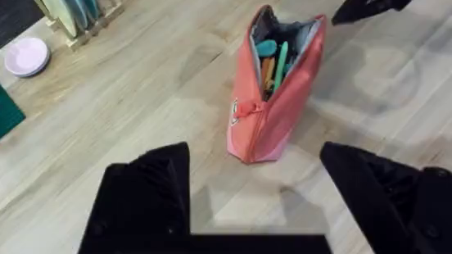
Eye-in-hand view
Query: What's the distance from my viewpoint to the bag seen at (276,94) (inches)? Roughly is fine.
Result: 14
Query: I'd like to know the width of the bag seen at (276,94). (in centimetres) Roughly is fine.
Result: 10
